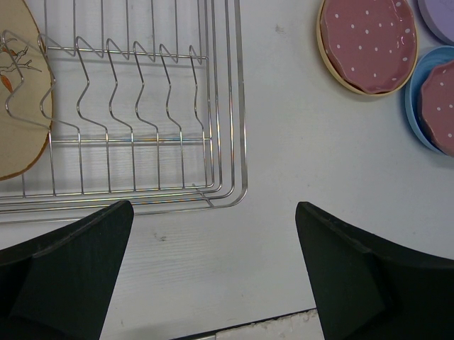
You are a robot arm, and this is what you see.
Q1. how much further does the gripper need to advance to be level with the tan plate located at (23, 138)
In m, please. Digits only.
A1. 0.132

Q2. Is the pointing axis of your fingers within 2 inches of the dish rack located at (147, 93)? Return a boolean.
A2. false

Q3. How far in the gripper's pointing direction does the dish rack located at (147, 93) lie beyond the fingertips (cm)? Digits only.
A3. 23.4

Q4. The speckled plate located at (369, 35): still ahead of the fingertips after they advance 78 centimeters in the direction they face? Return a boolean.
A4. false

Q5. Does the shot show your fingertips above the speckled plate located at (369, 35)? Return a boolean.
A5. false

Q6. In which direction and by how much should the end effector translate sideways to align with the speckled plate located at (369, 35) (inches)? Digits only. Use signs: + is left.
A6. -9.4

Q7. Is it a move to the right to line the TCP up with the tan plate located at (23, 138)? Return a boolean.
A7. false

